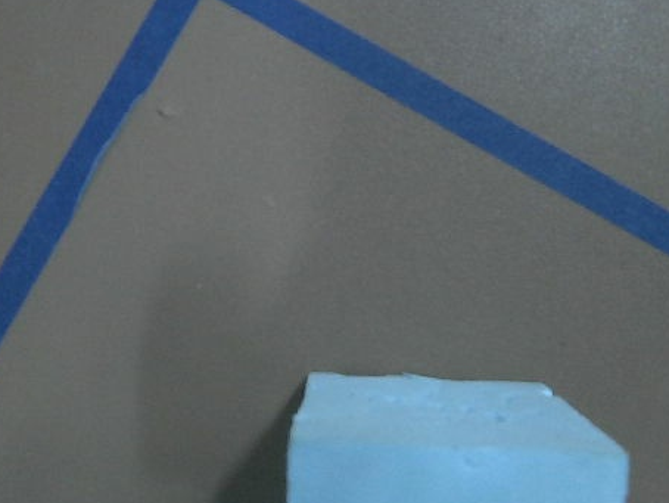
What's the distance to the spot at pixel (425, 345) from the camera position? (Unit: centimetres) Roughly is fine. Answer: approx. 18 cm
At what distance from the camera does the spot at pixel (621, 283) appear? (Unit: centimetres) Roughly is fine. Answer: approx. 18 cm
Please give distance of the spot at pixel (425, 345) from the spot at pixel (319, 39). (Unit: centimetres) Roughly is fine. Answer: approx. 8 cm
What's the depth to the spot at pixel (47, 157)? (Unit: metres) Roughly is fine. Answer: approx. 0.18 m
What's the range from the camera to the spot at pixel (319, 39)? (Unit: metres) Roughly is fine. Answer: approx. 0.18 m
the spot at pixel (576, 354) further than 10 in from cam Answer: nope
